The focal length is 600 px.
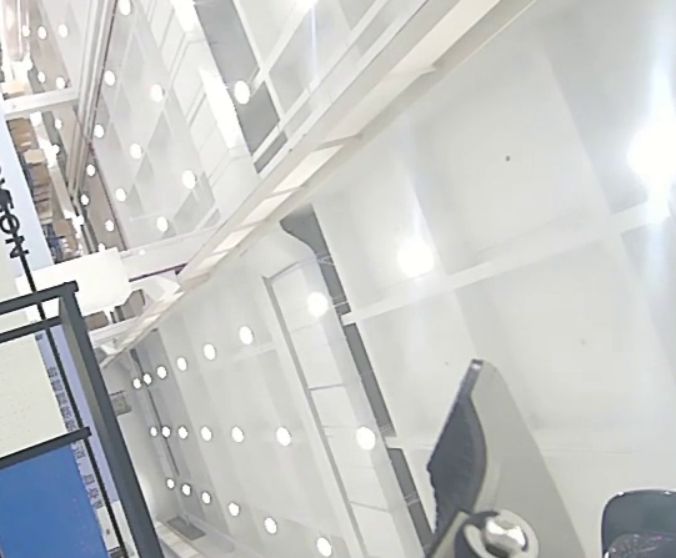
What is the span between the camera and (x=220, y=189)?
6.40m

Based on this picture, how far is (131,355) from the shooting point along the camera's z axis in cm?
667.4

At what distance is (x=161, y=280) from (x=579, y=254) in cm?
396.4

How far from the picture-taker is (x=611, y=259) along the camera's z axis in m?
5.07

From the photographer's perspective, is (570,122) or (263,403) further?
(263,403)

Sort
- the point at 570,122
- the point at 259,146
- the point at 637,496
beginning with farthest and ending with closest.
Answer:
1. the point at 259,146
2. the point at 570,122
3. the point at 637,496

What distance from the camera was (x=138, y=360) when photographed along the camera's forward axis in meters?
6.69

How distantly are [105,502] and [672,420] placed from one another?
3.99 meters

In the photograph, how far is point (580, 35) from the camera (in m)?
5.33

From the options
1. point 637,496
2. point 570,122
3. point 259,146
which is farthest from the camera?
point 259,146

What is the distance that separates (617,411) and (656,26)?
280.1cm

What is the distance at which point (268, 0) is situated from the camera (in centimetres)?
568.5

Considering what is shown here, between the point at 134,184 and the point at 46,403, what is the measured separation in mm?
3923

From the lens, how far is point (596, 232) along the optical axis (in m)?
5.11

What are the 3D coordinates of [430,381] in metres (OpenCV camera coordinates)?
(0.835, 0.948, 5.831)

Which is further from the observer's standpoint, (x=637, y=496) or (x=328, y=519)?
(x=328, y=519)

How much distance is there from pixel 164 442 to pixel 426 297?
10.927ft

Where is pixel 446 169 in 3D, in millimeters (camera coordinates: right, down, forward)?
(932, -966, 5862)

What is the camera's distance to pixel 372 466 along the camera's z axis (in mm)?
6160

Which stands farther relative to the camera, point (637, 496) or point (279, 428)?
point (279, 428)

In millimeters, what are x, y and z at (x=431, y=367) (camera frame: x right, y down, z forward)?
(841, 820, 5824)

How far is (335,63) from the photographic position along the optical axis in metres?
5.92

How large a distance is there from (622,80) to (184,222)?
4067mm
